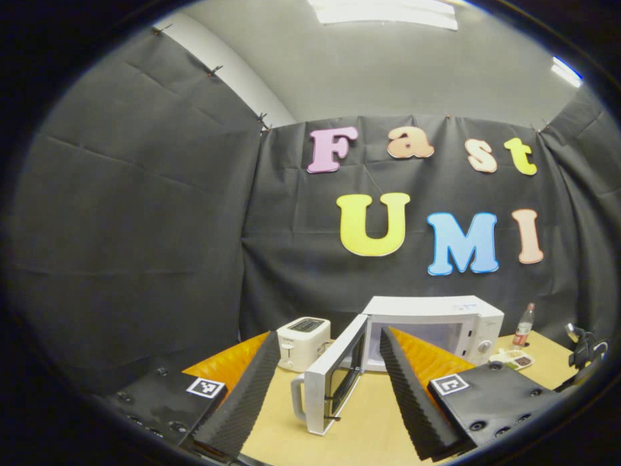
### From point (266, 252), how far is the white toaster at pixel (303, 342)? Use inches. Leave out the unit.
23.7

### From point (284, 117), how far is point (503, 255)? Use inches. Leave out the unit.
114.6

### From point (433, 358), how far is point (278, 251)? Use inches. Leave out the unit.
39.8

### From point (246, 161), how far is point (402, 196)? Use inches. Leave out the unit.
35.5

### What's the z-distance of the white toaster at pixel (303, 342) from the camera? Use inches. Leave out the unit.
22.8

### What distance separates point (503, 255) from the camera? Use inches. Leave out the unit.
27.6

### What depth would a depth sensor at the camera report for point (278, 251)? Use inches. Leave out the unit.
42.0

